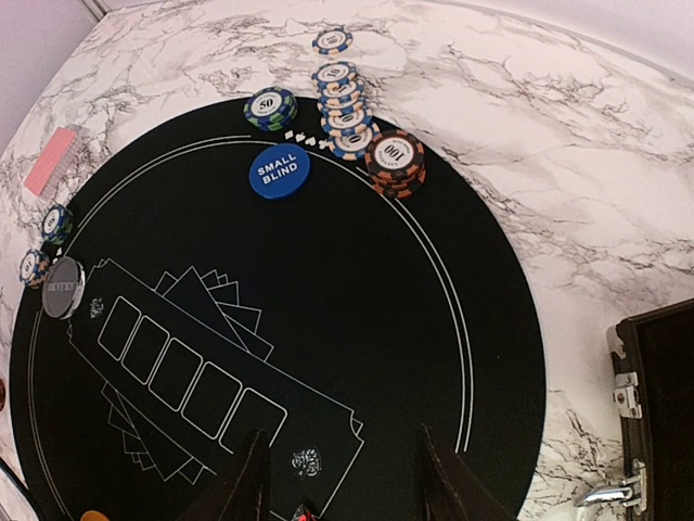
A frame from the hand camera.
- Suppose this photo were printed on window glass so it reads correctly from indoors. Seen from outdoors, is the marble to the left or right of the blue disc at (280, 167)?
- Left.
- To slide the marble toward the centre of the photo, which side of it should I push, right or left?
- Right.
